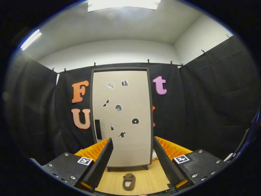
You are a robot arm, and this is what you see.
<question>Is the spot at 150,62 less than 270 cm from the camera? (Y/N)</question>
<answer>Y</answer>
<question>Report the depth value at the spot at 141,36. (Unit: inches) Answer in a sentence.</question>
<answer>Relative to the camera, the spot at 141,36 sits at a depth of 63.0 in.</answer>
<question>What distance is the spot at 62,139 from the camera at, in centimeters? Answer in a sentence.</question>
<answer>Seen from the camera, the spot at 62,139 lies at a depth of 80.9 cm.</answer>
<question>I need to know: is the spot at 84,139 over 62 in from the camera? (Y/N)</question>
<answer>N</answer>
